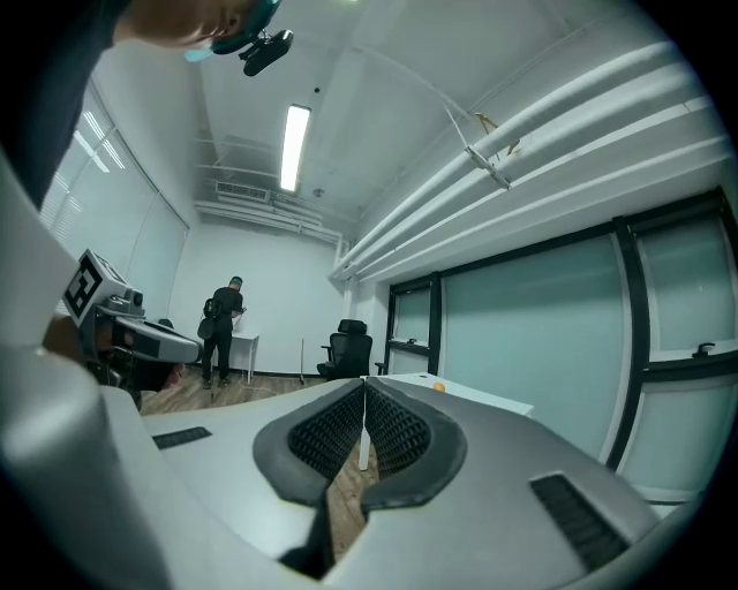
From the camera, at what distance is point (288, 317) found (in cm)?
306.5

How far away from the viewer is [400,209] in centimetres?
129.1

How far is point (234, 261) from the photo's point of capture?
2.761 meters

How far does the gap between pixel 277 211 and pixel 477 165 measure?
9.975 feet

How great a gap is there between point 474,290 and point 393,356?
1.557 metres

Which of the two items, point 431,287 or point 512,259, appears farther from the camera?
point 431,287

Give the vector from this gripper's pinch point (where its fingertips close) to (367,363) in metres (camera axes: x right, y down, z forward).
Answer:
(0.003, 0.816, 1.909)

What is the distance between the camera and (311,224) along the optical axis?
119.44 inches

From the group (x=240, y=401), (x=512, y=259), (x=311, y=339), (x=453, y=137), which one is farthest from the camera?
(x=311, y=339)

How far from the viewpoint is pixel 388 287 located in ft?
9.118

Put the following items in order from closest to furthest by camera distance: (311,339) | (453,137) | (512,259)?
1. (512,259)
2. (453,137)
3. (311,339)

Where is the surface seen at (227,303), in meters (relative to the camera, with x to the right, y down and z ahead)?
(-2.050, 0.175, 2.158)

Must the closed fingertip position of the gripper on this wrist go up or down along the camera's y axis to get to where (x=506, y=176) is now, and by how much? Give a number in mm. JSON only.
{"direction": "up", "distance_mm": 728}

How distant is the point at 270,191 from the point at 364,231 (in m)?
1.842

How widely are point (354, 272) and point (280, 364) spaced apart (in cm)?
215.7

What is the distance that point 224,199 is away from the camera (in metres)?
2.258

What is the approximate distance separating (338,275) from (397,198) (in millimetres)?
1732

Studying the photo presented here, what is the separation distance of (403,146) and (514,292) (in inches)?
82.85

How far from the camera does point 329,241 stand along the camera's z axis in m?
3.311

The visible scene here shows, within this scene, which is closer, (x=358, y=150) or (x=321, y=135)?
(x=321, y=135)

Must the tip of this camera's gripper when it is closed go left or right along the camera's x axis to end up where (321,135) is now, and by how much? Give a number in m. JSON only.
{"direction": "left", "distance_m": 0.576}

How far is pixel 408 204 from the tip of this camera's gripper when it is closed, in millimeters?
1346

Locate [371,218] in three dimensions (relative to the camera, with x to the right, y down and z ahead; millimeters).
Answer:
(78, -1339, 3038)

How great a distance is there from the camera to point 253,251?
2927 mm

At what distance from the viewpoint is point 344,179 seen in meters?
2.478

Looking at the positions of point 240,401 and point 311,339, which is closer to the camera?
point 240,401

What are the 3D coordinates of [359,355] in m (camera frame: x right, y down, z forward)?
(-0.101, 0.768, 2.025)
